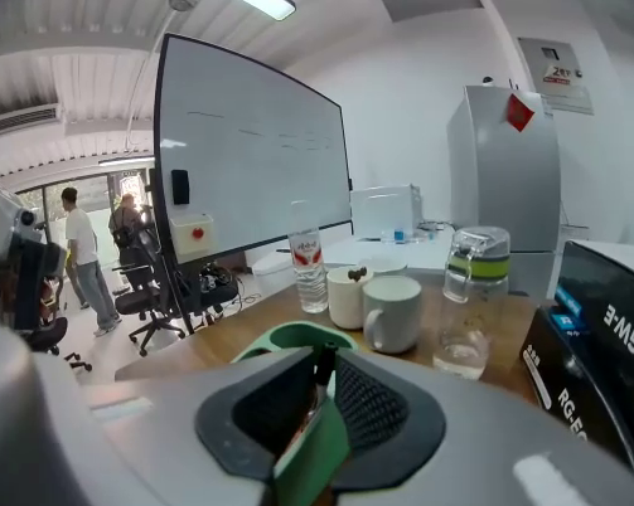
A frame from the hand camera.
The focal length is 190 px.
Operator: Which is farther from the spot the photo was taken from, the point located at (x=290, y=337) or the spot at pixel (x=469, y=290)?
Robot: The point located at (x=290, y=337).
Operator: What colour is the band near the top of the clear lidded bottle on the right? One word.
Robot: Green
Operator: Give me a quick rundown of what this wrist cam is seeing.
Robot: A gripper with dark textured fingers is at a green object over a wooden table, with two light mugs, a water bottle, a clear lidded bottle and a black box beyond it. Behind the table are a large whiteboard and a fridge. On the left, people are standing near office chairs by a bright glass doorway.
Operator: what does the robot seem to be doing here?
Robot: Gripping a green object at the table
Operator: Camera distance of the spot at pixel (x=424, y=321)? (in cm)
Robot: 29.8cm.
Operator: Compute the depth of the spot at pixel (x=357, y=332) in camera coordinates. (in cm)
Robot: 30.9cm.
